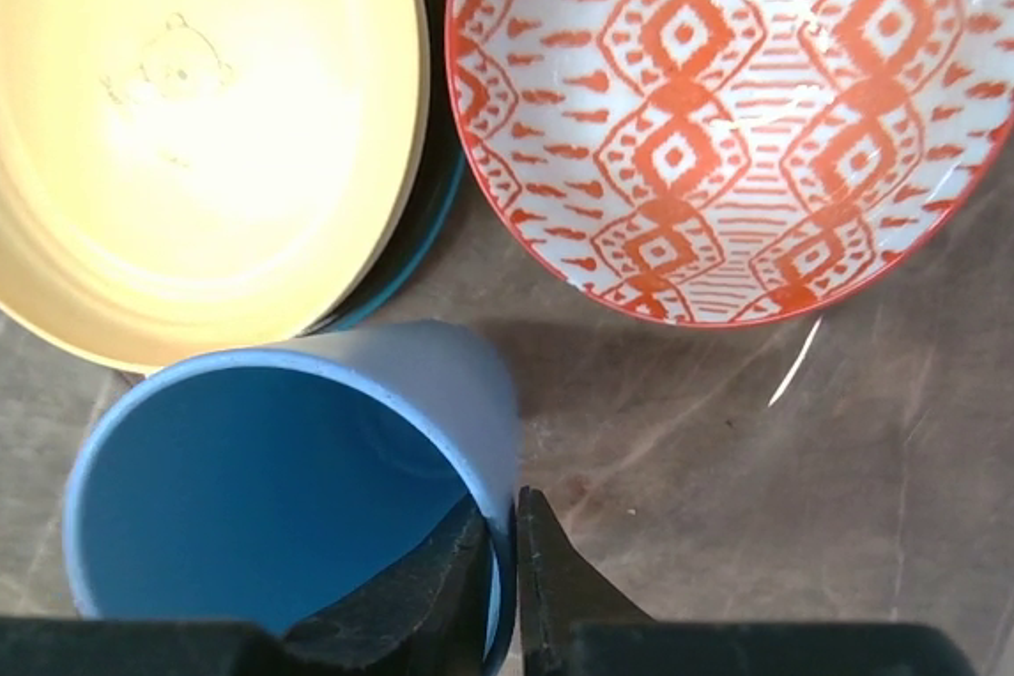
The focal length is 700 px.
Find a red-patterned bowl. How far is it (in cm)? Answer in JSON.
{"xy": [717, 161], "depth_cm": 18.8}
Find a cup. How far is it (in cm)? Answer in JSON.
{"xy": [257, 480], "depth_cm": 18.4}
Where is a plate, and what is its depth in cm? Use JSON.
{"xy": [183, 174], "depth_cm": 24.8}
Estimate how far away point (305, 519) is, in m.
0.200
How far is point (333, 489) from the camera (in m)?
0.217
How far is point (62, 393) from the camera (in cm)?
32.6
